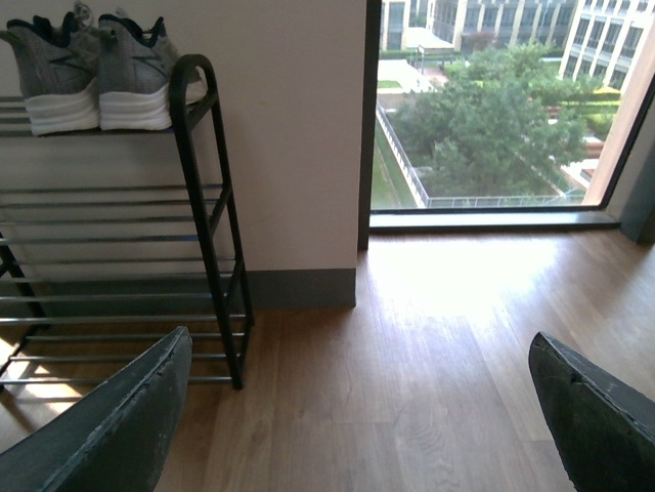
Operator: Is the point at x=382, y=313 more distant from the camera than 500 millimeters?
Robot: yes
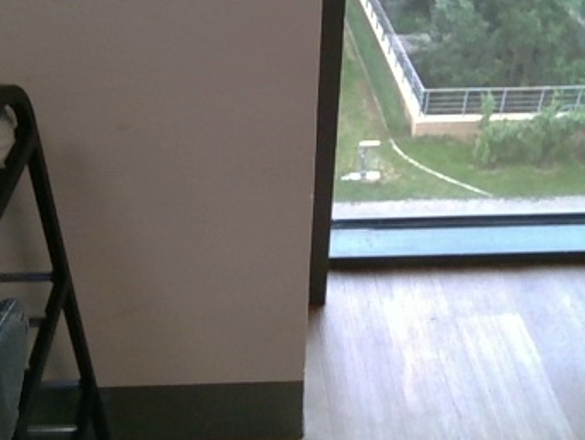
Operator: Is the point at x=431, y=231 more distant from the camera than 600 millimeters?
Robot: yes
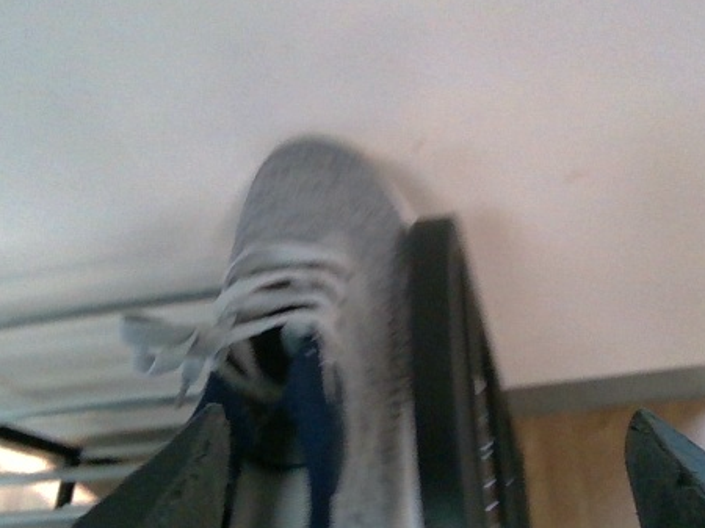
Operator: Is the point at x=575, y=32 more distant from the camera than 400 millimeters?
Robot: no
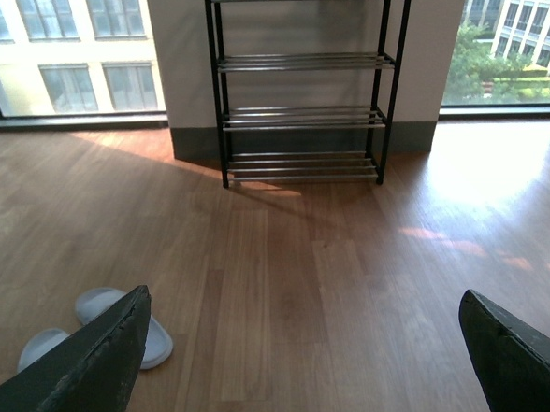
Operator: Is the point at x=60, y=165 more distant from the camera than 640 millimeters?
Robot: yes
